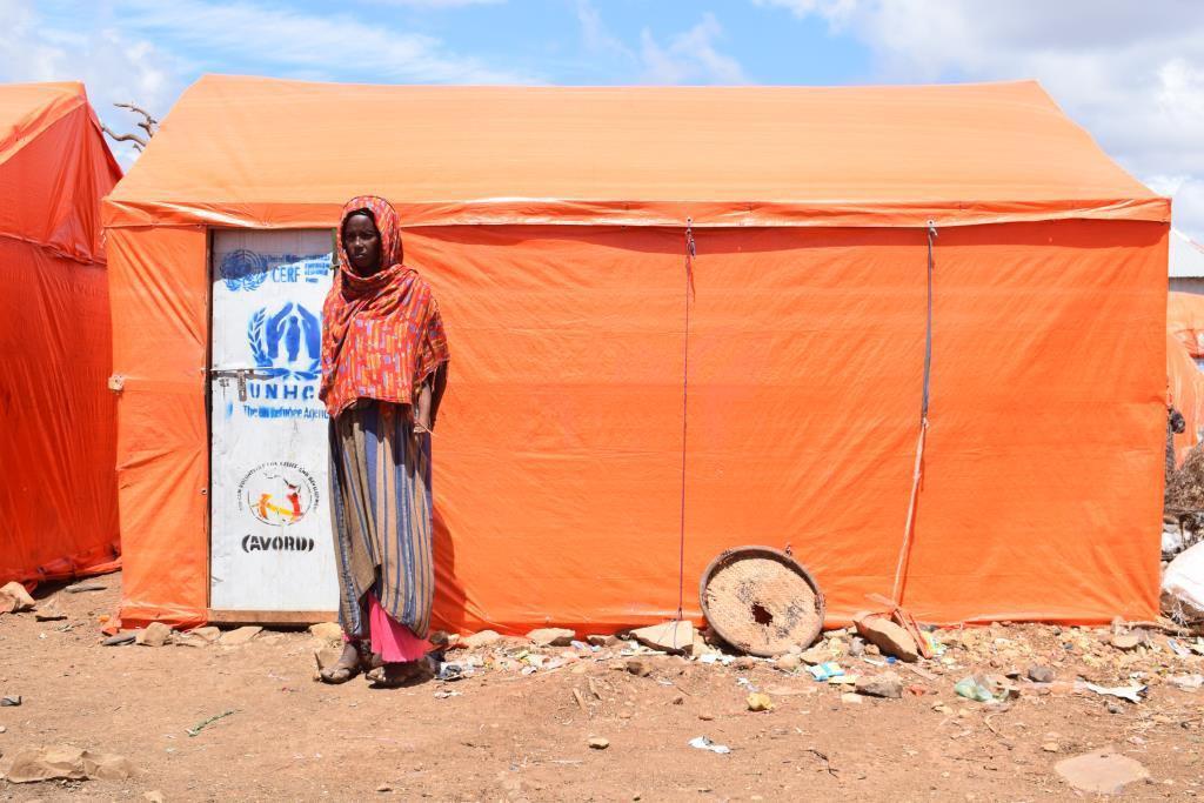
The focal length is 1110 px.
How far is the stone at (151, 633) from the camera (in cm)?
534.8
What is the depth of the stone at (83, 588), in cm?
662.5
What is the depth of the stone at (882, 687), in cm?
462.5
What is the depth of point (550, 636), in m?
5.328
